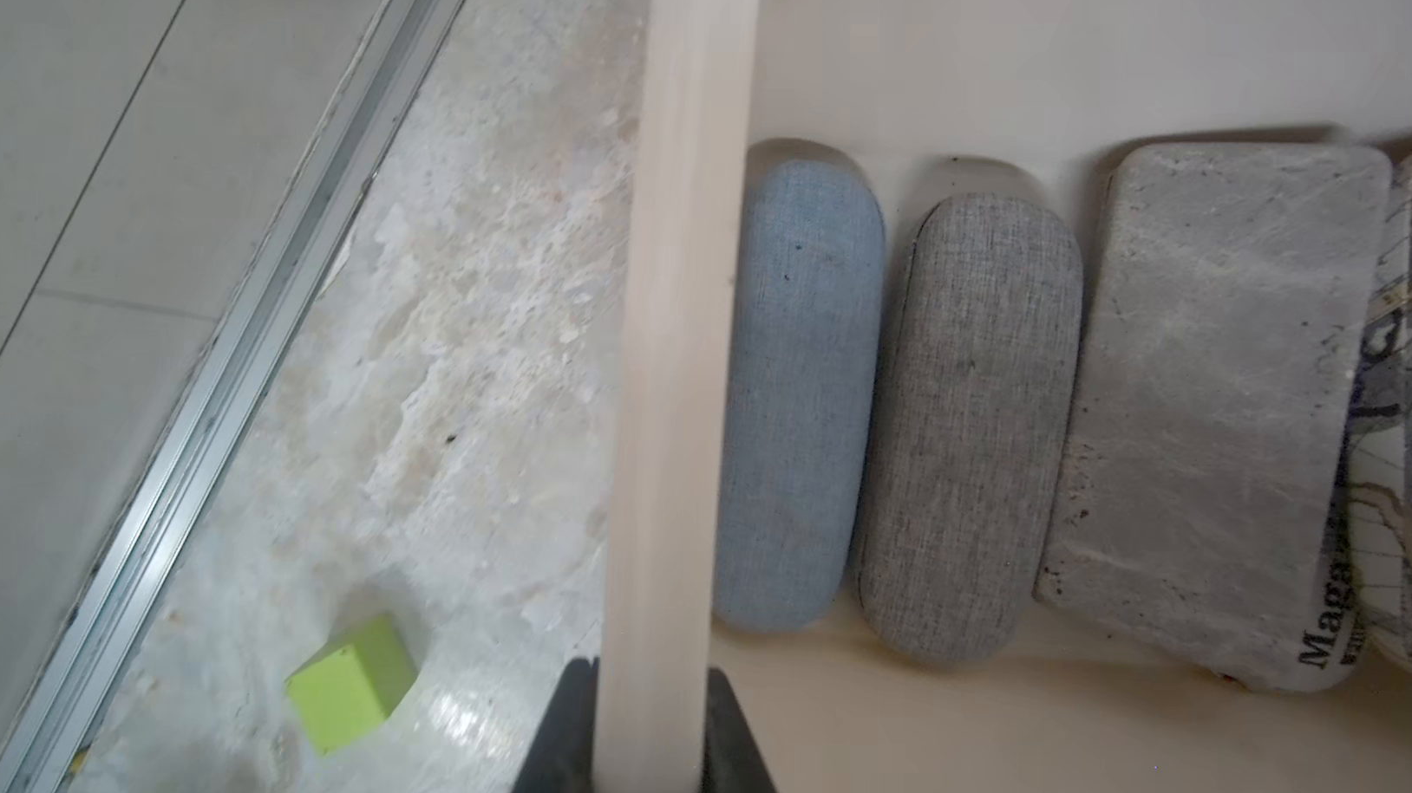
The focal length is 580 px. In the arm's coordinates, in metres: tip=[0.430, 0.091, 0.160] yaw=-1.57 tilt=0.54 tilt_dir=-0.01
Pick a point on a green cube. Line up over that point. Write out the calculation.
Green cube: pixel (349, 685)
Spot straight below the gripper: (633, 677)
Gap right in the image ≈ -0.104 m
Gap up in the image ≈ -0.058 m
Image right, in the arm's axes = (cos(yaw), sin(yaw)) = (cos(-1.57), sin(-1.57)) = (0.001, -1.000)
Image up, in the arm's axes = (-sin(yaw), cos(yaw)) = (1.000, 0.001)
Move = gap right × image right + gap up × image up = -0.104 × (0.001, -1.000) + (-0.058) × (1.000, 0.001) = (-0.058, 0.104) m
Goal = tip + move = (0.430, 0.091) + (-0.058, 0.104) = (0.372, 0.195) m
Distance to move = √((-0.058)² + 0.104²) = 0.119 m
Lined up before the move (within 0.02 m)? 0.119 ≥ 0.02, so no
